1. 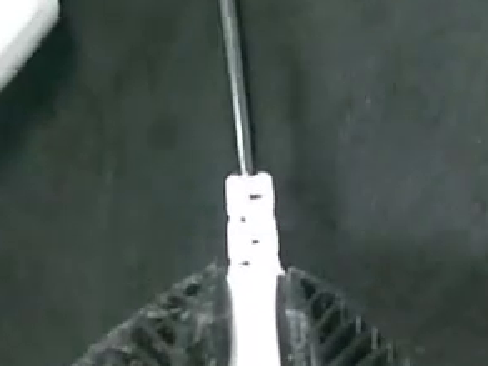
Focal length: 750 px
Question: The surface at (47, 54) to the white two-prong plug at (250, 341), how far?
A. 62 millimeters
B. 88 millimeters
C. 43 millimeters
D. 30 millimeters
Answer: A

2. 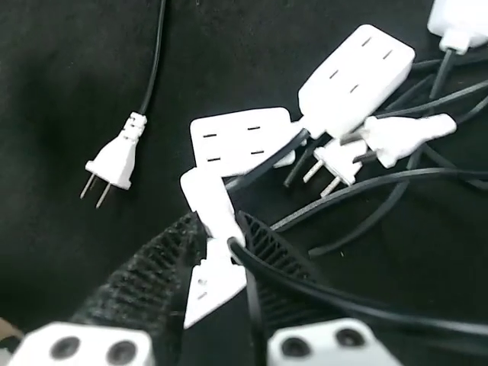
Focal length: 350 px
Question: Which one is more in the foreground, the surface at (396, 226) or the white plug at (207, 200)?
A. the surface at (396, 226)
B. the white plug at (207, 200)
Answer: B

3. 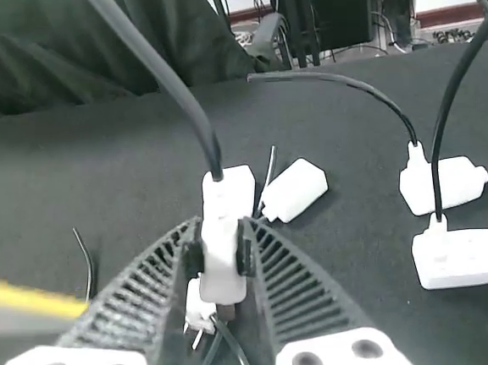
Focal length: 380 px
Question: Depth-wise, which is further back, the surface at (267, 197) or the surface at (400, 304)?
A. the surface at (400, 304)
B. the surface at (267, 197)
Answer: B

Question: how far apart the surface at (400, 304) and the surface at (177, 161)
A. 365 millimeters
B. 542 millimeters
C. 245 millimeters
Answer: C

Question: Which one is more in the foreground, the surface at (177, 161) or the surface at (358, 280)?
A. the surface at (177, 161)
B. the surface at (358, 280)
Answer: B

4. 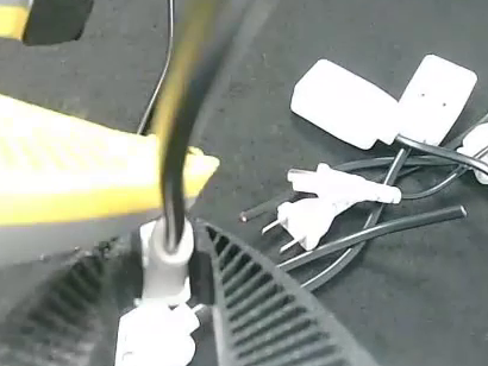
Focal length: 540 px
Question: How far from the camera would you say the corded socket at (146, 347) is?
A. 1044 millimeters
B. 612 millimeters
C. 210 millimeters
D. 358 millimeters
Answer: C

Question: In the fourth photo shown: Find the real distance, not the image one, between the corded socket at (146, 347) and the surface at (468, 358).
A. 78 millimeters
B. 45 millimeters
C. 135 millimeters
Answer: C

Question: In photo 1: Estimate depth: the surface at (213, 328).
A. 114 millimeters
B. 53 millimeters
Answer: A

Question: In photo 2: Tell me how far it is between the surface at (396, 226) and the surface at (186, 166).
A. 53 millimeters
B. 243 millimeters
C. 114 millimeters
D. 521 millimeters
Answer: C

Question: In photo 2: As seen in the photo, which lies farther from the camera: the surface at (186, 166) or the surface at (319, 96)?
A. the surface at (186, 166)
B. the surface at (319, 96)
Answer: A

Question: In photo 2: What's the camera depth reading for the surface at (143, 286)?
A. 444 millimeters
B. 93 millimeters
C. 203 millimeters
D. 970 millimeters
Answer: B

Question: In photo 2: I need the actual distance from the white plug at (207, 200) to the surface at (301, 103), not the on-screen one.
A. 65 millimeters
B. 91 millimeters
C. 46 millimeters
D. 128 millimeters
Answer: A

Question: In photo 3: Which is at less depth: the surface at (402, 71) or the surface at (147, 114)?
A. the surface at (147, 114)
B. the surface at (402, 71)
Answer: B

